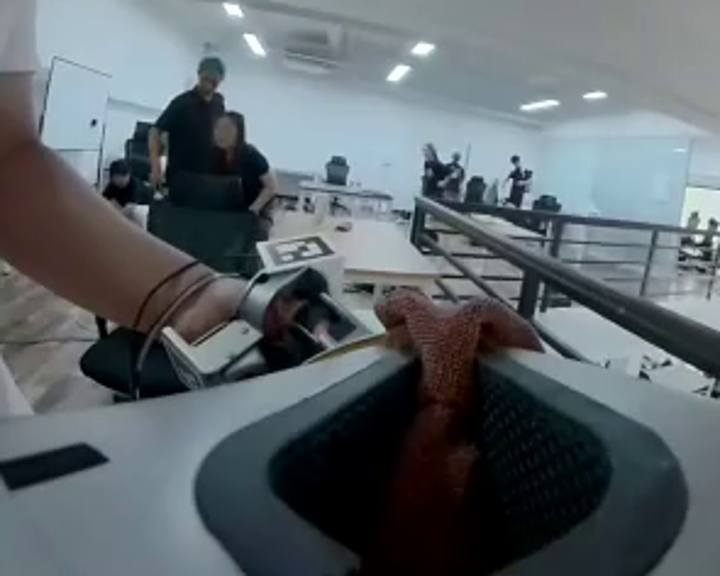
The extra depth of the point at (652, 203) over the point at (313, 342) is 4.03 metres.
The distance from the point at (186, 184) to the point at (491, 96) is 5.33 metres.
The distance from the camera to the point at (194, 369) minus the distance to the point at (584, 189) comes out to -4.94 metres.
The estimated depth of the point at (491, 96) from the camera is 5.26 metres.
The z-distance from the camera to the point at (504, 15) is 2.09 metres.
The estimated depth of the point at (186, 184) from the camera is 1.76 metres.
